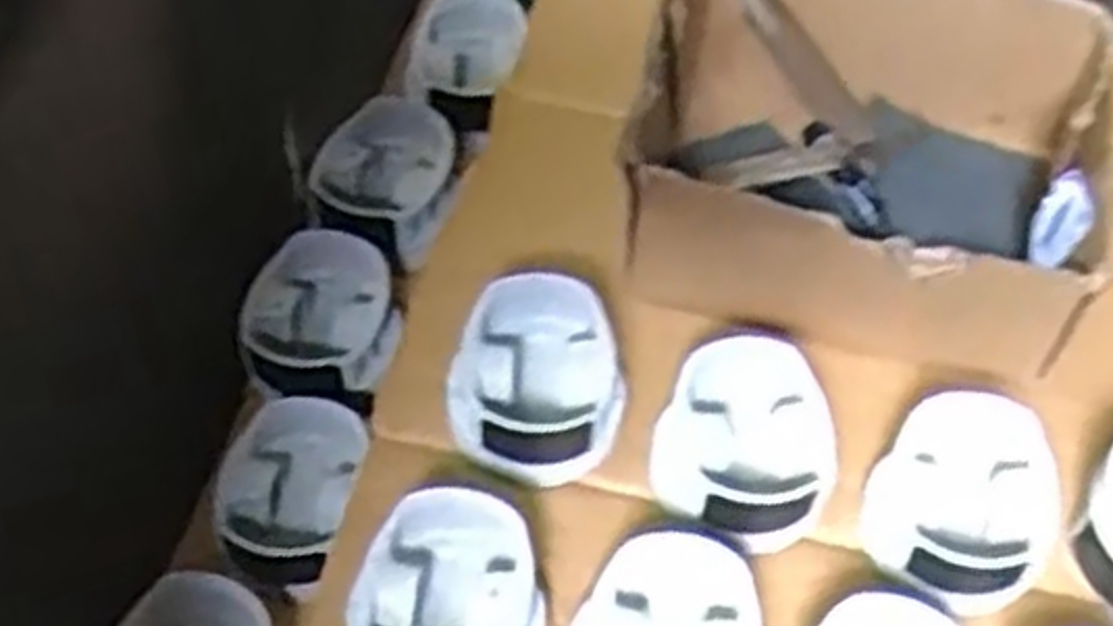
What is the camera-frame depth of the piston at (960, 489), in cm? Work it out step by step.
Edge pixels: (960, 389), (960, 614)
True size across the line of sight ~ 9.2 cm
Apparent size = 614 - 389 = 225 px
Focal length ~ 1430 px
Distance = focal length * true size / apparent size = 1430 * 9.2 / 225 = 58.5 cm
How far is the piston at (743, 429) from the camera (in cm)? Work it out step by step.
Edge pixels: (754, 331), (754, 553)
True size across the line of sight ~ 9.4 cm
Apparent size = 553 - 331 = 222 px
Distance = focal length * true size / apparent size = 1430 * 9.4 / 222 = 60.5 cm
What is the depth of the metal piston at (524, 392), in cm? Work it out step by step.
Edge pixels: (537, 270), (537, 486)
True size across the line of sight ~ 9.3 cm
Apparent size = 486 - 270 = 216 px
Distance = focal length * true size / apparent size = 1430 * 9.3 / 216 = 61.6 cm
